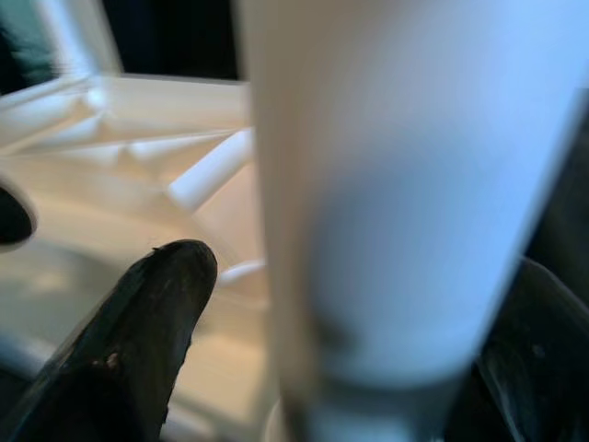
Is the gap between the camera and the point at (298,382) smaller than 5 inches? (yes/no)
yes
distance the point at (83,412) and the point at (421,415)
2.1 inches
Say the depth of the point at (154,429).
2.6 inches
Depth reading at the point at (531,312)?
2.3 inches
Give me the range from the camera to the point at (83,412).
2.2 inches
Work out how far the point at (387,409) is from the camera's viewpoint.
2.4 inches
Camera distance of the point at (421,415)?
2.5 inches
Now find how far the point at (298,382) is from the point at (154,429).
1.0 inches
